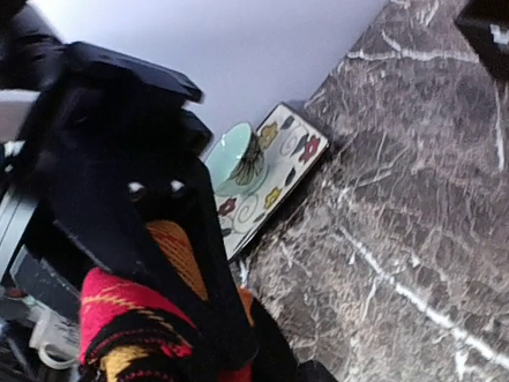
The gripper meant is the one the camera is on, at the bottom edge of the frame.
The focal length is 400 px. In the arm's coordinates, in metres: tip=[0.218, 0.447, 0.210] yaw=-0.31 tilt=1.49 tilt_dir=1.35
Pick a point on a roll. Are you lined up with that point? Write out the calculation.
Roll: pixel (124, 312)
Going straight down, the gripper lands at: (205, 381)
Error right in the image: about 0.000 m
Error up in the image: about 0.010 m
Image right, in the arm's axes = (cos(yaw), sin(yaw)) = (cos(-0.31), sin(-0.31)) = (0.952, -0.305)
Image up, in the arm's axes = (-sin(yaw), cos(yaw)) = (0.305, 0.952)
Move = error right * image right + error up * image up = 0.000 * (0.952, -0.305) + 0.010 * (0.305, 0.952) = (0.003, 0.010) m
Goal = tip + move = (0.218, 0.447) + (0.003, 0.010) = (0.221, 0.457) m
Distance to move = sqrt(0.003^2 + 0.010^2) = 0.010 m
Lined up (within 0.02 m)? 0.010 < 0.02, so yes
